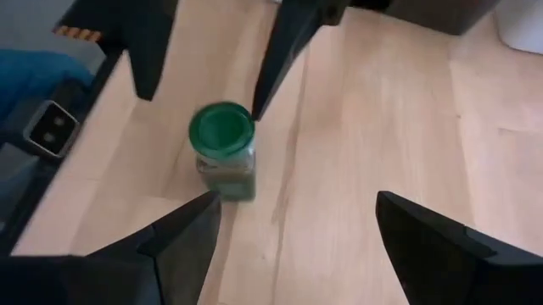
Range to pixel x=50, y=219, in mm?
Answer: 253 millimetres
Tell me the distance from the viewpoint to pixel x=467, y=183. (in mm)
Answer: 292 millimetres
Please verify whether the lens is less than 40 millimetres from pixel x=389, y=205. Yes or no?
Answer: No
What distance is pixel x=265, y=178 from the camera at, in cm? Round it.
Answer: 28 centimetres
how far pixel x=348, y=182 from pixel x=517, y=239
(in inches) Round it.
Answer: 7 inches
